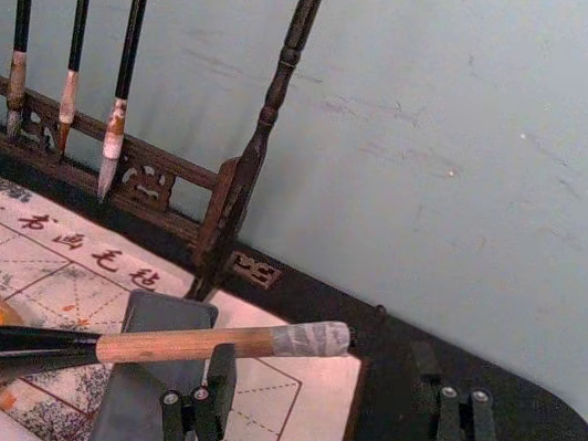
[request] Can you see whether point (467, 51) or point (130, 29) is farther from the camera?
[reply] Point (467, 51) is further.
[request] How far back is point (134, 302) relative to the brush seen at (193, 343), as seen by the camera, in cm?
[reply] Just about 5.4 cm.
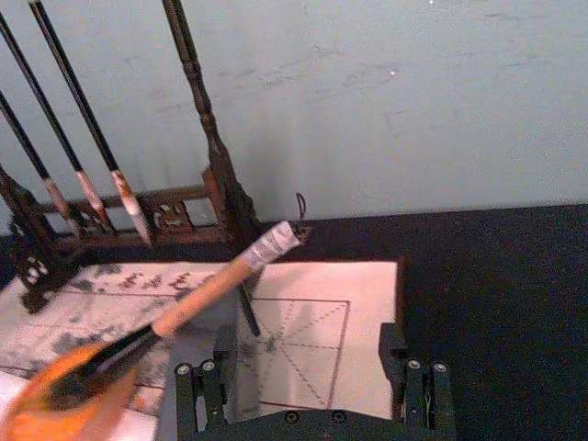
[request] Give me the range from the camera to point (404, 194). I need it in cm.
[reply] The camera is 40.3 cm from point (404, 194).
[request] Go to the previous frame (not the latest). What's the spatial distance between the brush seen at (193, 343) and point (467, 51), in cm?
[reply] roughly 30.1 cm
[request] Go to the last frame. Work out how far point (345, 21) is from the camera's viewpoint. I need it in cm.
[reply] Its depth is about 32.6 cm.
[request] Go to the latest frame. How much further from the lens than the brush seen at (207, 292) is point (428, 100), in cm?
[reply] That's about 13.3 cm.
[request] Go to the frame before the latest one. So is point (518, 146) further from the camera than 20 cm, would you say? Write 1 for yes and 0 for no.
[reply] 1
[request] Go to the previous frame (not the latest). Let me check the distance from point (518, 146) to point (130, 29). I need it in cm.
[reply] I'd say 30.6 cm.
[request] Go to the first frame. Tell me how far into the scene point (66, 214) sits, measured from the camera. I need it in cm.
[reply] Approximately 38.6 cm.
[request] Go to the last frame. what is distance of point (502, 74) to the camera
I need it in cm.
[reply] About 31.7 cm from the camera.
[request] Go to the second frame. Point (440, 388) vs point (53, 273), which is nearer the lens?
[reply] Should be point (440, 388).
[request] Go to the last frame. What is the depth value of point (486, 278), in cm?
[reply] Approximately 29.9 cm.
